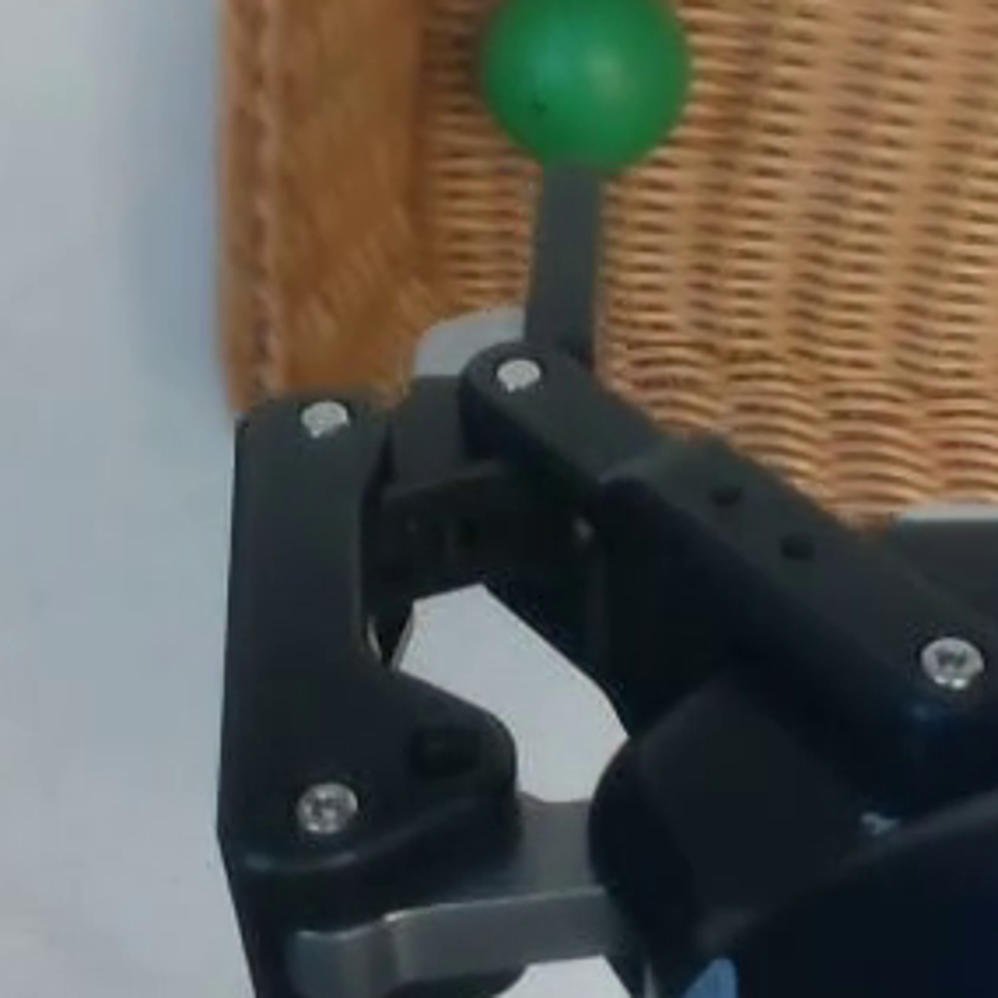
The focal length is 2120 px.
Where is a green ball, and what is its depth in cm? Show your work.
Position in the image: (583, 68)
Endpoints: (481, 63), (688, 63)
Apparent span = 688 - 481 = 207 px
True span ≈ 4.2 cm
Distance = focal length · true span / apparent span = 2120 · 4.2 / 207 = 43.0 cm
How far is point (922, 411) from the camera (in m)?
0.509
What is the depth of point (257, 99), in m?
0.422
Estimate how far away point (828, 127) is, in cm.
47.3
